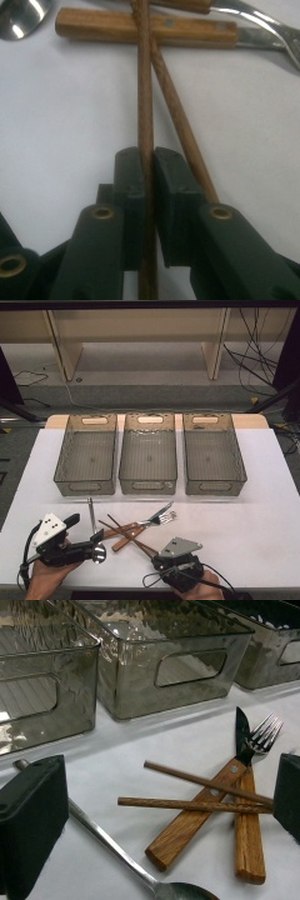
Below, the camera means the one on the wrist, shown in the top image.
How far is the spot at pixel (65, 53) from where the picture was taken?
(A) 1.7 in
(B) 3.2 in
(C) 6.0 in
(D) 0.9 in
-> C
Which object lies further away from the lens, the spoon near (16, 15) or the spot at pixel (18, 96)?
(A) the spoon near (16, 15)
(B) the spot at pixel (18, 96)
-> A
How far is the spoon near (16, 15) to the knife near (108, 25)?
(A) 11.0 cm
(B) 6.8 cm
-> B
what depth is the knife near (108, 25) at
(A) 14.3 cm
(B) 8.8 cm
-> A
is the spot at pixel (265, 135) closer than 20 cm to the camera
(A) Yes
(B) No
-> A
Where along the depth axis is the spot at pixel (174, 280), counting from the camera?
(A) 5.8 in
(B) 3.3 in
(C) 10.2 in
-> B
